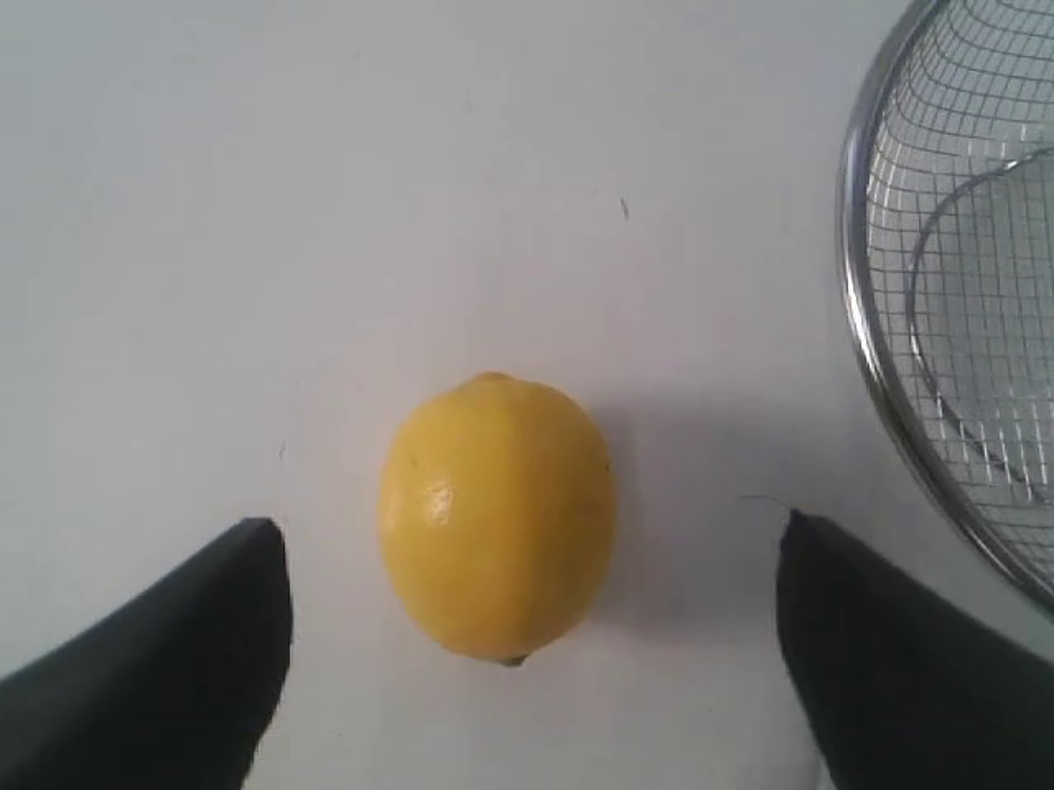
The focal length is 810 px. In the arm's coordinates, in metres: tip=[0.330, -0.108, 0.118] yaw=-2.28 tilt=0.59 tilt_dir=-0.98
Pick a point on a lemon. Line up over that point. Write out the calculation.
Lemon: at (496, 481)
Going straight down, the gripper lands at: (488, 558)
Gap right in the image ≈ 0.002 m
Gap up in the image ≈ 0.016 m
Image right, in the arm's axes = (cos(yaw), sin(yaw)) = (cos(-2.28), sin(-2.28)) = (-0.651, -0.759)
Image up, in the arm's axes = (-sin(yaw), cos(yaw)) = (0.759, -0.651)
Move = gap right × image right + gap up × image up = 0.002 × (-0.651, -0.759) + 0.016 × (0.759, -0.651) = (0.011, -0.012) m
Target = tip + move = (0.330, -0.108) + (0.011, -0.012) = (0.341, -0.120) m
Distance to move = √(0.011² + (-0.012)²) = 0.016 m
Lined up already (within 0.02 m)? 0.016 < 0.02, so yes
